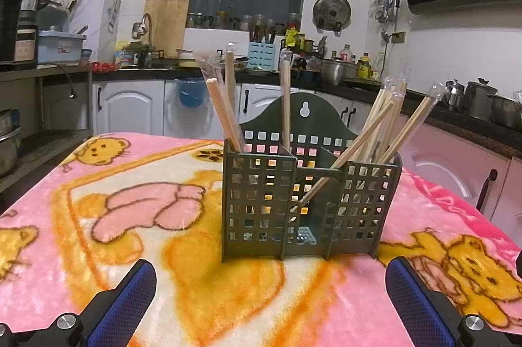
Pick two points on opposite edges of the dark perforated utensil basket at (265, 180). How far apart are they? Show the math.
Physical size ≈ 17.5 cm
Edges: (311, 94), (311, 255)
Size in pixels = 255 - 94 = 161 px
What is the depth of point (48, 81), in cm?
116.6
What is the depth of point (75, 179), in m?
0.40
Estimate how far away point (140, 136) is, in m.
0.65
